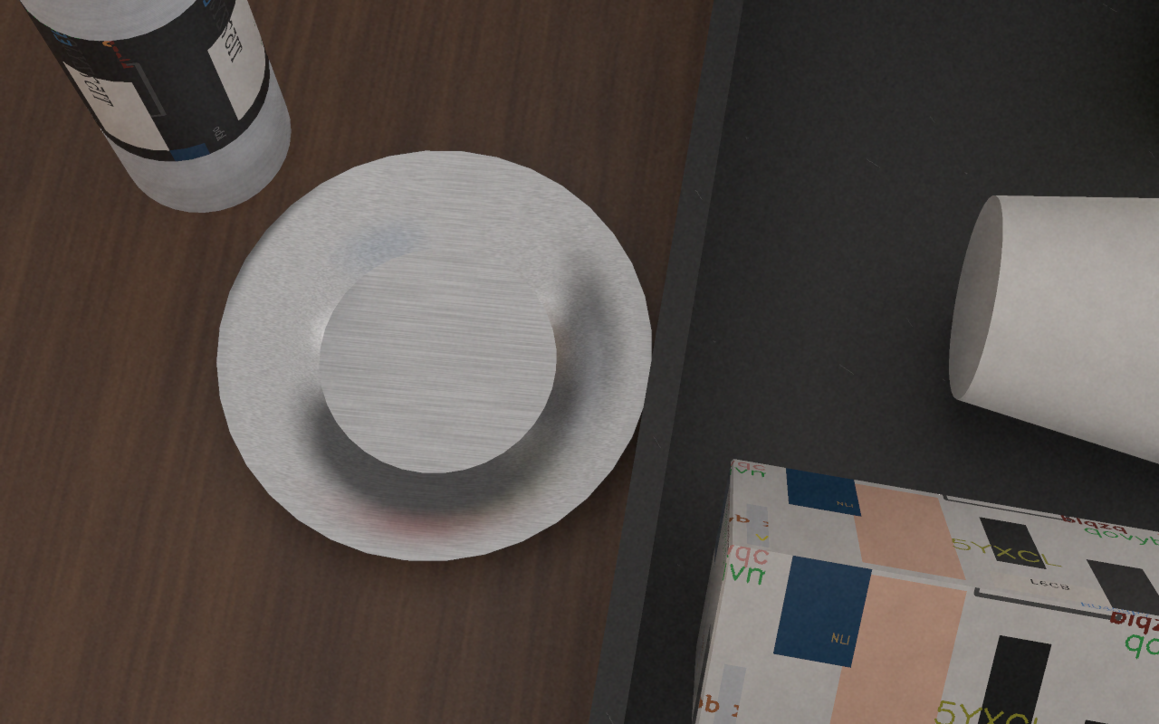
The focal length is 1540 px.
**Now find how far the plate seen at (434, 356) is from the surface at (631, 276).**
7.1cm

**what is distance of the surface at (1158, 268) to the camera**
43.8cm

**Estimate the camera's range to the plate seen at (434, 356).**
51.6cm

**From where the camera is, is the surface at (196, 319) the more distant one compared to the surface at (747, 612)? True or false?**
True

**Could you estimate how far the surface at (631, 276) is from the camera?**
51.3cm

**Distance of the surface at (626, 472) relative to the surface at (617, 250)?**
7.4cm

**How far off is the surface at (626, 472) from whoever took this picture?**
50.7cm

